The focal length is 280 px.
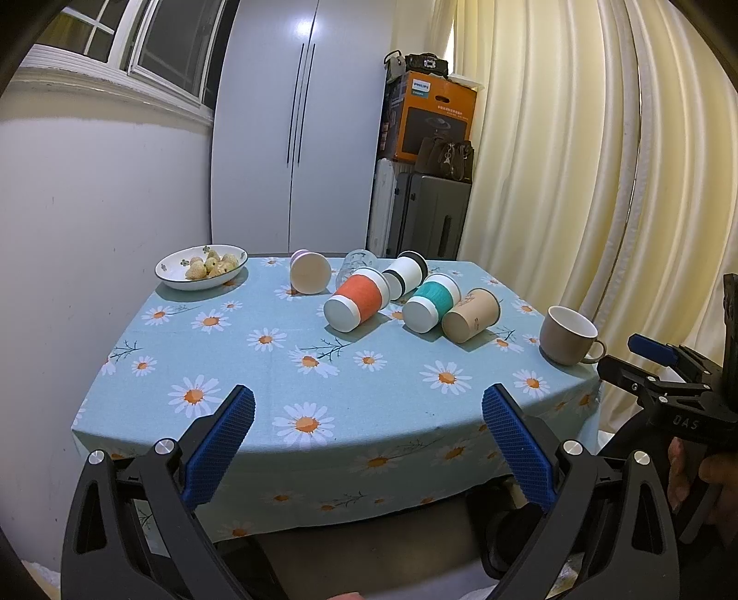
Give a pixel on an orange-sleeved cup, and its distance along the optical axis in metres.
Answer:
[358, 305], 0.395 metres

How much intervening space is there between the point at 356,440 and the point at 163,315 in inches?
14.54

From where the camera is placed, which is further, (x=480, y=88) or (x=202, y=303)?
(x=480, y=88)

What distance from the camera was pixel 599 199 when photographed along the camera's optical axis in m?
0.683

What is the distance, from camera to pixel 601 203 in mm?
683

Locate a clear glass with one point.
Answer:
(355, 263)

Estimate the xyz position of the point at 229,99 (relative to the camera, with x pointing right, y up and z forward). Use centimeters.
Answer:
(-80.7, 120.4, 115.5)

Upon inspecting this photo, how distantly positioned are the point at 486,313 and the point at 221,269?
46.9 centimetres

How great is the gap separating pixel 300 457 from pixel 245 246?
165.8 cm

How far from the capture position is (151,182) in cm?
73.2

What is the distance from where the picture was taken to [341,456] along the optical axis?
0.252 m

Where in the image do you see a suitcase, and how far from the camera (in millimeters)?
(429, 222), 1348 millimeters

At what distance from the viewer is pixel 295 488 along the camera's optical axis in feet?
0.868

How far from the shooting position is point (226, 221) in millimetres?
1524

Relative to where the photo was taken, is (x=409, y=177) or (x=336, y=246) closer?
(x=409, y=177)

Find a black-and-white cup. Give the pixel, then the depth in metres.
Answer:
[406, 275], 0.508 metres

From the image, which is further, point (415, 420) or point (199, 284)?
point (199, 284)

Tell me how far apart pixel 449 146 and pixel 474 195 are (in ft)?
0.923

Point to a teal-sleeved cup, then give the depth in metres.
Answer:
(431, 303), 0.416 metres

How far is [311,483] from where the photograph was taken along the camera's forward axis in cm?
26.7

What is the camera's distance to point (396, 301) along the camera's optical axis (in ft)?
1.715

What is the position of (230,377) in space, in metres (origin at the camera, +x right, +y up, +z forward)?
(-0.165, -0.080, 0.300)

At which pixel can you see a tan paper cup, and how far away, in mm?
(471, 315), 403 mm
